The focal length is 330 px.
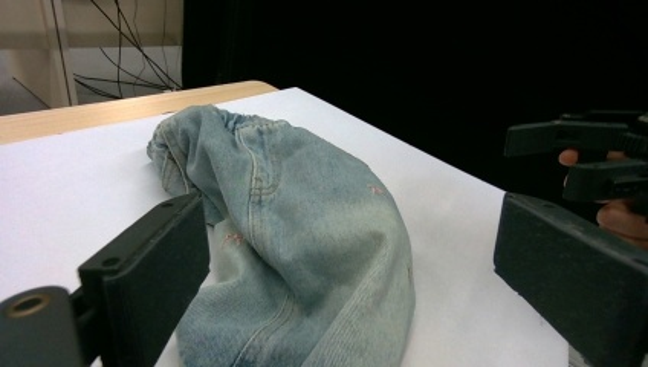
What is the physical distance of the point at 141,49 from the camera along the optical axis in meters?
1.54

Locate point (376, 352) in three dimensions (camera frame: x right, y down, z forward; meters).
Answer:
(0.027, 0.083, 0.160)

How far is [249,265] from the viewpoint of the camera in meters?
0.22

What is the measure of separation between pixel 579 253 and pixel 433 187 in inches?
16.35

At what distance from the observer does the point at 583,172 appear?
0.19 metres

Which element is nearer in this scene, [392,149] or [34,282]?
[34,282]

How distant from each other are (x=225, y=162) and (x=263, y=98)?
35.4cm

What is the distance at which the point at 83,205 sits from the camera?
27.8cm

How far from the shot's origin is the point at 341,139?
520 mm

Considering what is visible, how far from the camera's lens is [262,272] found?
0.739ft

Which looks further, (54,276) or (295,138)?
(295,138)

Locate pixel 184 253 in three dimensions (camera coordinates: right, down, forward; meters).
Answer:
(-0.033, 0.017, 0.080)

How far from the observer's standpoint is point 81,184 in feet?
0.98

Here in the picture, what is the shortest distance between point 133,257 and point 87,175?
1.015ft

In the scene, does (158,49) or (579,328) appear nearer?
(579,328)

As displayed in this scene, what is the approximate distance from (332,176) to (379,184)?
0.146ft

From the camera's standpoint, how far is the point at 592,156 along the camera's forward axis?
26.3 centimetres
